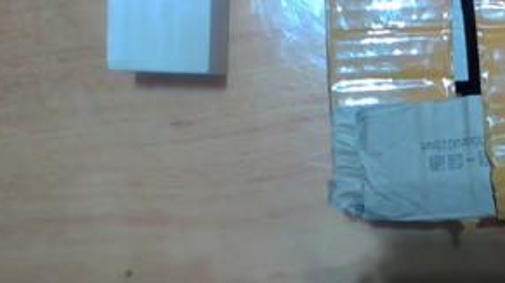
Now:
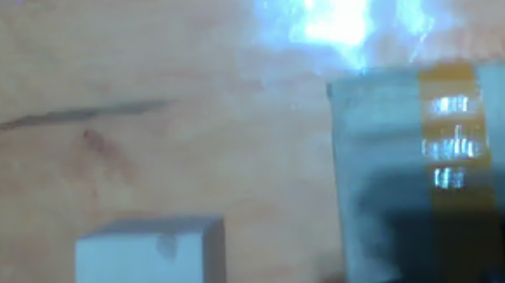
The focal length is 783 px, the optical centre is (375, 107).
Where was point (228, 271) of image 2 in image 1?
[229, 31]
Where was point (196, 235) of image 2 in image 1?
out of view
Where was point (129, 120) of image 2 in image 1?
out of view
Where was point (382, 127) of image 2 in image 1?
out of view
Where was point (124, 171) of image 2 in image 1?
out of view
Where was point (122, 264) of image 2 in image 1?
out of view
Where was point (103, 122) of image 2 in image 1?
out of view
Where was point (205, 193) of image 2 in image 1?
out of view
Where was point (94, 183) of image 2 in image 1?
out of view
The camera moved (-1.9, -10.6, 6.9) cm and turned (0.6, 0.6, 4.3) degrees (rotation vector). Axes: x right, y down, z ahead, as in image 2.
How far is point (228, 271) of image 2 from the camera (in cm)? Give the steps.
In image 1: (229, 31)
Lens distortion: small
With the camera's turn undone = (229, 31) rotated by (-0.6, -0.6, -4.3) degrees = (216, 51)
Parallax in y = 51 - 271 = -220 px
Pixels from centre = 51 - 107 = -56 px
Depth = (focal length * move down - pixels from centre * move ahead) / parallax = (783 * (-10.6) - (-56) * 6.9) / (-220) = (-8299.8 - (-386.4)) / (-220) = -7913.4 / (-220) = 36.0 cm
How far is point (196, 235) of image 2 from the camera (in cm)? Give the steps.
In image 1: out of view, so can't triangulate
Depth ~ 31.1 cm
